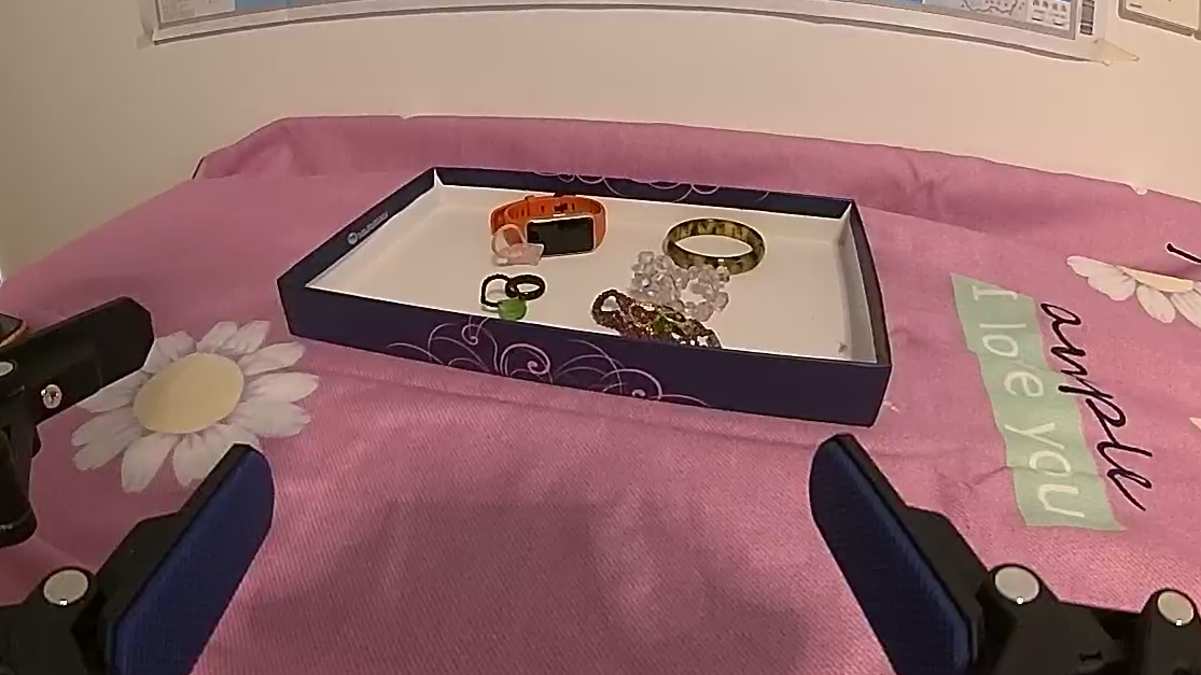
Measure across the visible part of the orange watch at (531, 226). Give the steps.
Actual size ≈ 7.4 cm
Edges: (490, 228), (606, 223)
Apparent size = sqrt((606 - 490)^2 + (228 - 223)^2) = 116 px
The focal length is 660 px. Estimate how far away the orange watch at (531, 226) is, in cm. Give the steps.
Depth = focal length * actual size / apparent size = 660 * 7.4 / 116 = 42.1 cm
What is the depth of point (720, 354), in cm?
25.8
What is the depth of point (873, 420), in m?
0.25
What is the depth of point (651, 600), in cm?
18.8
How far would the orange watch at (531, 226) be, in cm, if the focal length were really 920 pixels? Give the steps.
Depth = focal length * actual size / apparent size = 920 * 7.4 / 116 = 58.7 cm
